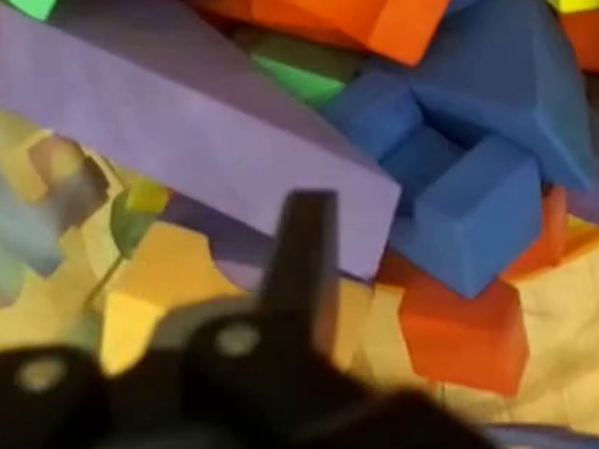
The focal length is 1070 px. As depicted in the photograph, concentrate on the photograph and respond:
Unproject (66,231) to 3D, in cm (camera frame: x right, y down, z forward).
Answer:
(-8.2, 0.2, 39.9)

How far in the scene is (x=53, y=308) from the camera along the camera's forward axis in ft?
1.234

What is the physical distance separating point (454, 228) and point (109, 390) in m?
0.218

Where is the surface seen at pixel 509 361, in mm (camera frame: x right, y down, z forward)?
(69, 45, 350)

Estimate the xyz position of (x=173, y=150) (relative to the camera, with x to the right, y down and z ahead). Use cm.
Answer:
(-4.0, -2.5, 35.5)

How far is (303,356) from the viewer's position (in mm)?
114

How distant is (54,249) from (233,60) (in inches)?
3.65

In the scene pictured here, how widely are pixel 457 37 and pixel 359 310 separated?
0.099 m

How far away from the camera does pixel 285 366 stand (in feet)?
0.367

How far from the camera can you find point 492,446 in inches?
3.59

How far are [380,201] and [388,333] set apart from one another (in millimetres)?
55

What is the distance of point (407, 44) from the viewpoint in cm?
33.4

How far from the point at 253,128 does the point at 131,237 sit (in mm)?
99

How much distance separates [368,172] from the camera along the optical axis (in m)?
0.326

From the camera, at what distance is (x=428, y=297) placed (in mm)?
354

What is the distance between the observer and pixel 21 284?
1.217 feet

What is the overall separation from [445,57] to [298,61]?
0.055 metres

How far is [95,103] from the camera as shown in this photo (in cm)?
35.9
